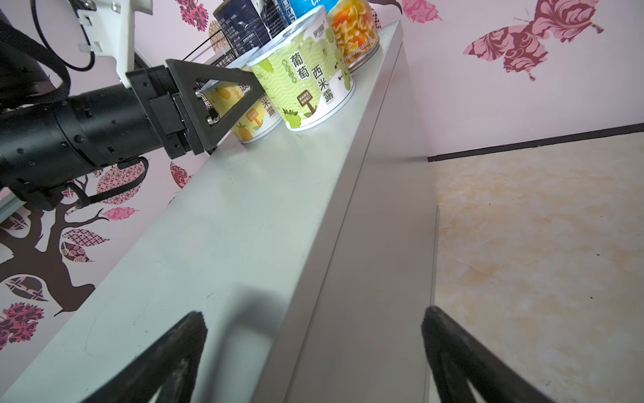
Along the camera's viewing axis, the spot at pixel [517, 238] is 0.375 meters out.
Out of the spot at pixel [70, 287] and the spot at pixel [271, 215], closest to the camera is the spot at pixel [271, 215].
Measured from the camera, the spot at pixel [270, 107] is 0.234 meters away.
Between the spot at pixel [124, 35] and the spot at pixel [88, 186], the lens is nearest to the spot at pixel [124, 35].
